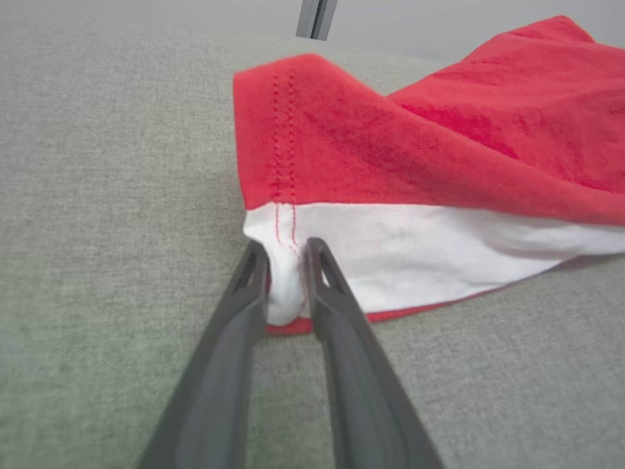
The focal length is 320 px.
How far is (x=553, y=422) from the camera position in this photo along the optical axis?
11.4 cm

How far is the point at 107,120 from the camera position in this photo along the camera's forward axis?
142 mm

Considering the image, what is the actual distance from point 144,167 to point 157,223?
0.104 ft

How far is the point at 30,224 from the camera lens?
3.98 inches

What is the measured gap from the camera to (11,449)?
0.07 meters

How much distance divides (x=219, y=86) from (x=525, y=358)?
204mm

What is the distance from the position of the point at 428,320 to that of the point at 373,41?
64.4cm

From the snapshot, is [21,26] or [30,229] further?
[21,26]

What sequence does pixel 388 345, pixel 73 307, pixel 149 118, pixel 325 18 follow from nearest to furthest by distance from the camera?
pixel 73 307, pixel 388 345, pixel 149 118, pixel 325 18

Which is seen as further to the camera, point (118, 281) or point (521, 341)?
point (521, 341)

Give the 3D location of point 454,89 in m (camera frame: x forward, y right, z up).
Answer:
(0.173, 0.077, 0.079)

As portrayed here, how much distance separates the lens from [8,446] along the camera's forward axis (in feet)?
0.23

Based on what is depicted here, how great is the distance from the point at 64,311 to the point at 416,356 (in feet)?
0.37

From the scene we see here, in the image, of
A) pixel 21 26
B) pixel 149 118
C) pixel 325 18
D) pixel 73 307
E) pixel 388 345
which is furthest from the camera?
pixel 325 18

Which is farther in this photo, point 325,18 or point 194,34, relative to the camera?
point 325,18

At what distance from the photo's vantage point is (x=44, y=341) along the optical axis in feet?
0.27

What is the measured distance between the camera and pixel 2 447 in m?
0.07

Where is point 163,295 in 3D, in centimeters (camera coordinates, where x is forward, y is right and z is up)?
(10.0, -4.8, -2.0)

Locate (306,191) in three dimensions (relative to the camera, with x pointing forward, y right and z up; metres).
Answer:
(0.113, -0.002, 0.015)

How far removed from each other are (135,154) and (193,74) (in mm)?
86

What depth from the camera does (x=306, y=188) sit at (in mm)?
113

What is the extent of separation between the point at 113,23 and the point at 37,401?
26.1cm

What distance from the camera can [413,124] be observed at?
0.11 m
